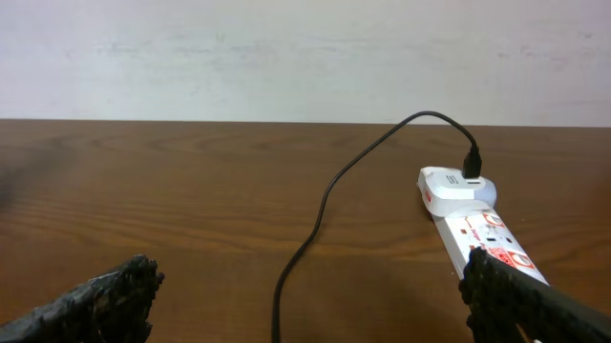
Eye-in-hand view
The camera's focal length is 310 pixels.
Laying a cloth over one half of the frame, right or left, which half leaves the black plug covered?
Right
Should the camera swing left or right to carry the white adapter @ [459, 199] away from the centre of the view?
Left
Swiping the white adapter away from the gripper: right or left, from the camera's view?
Right
